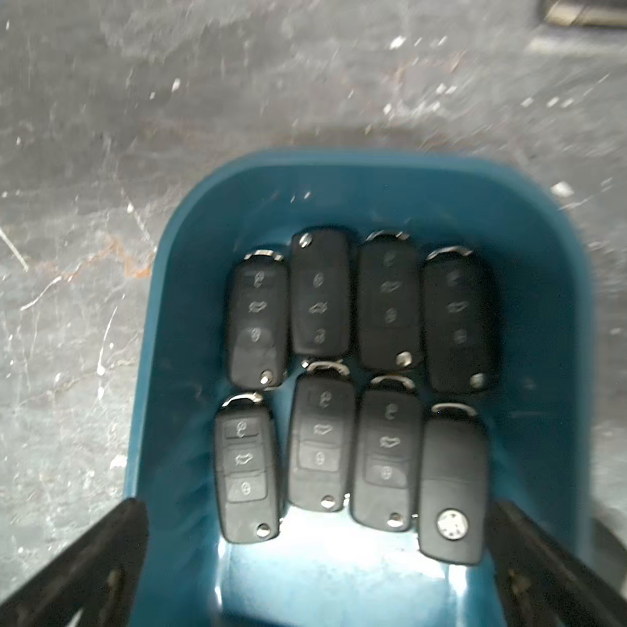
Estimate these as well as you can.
With the camera turned upside down around its lens axis, which side of the buttoned fob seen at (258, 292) would the car key seen at (456, 449) be on, left or right?
1: right 2: left
2

An arm moving in from the image's left side grabs the first object it reaches horizontally. Which is it, the buttoned fob or the car key seen at (456, 449)?
1: the car key 2: the buttoned fob
2

With y measured upward from the image's bottom edge, is the y of the car key seen at (456, 449) greater than the y of the buttoned fob?
1: yes 2: no
2

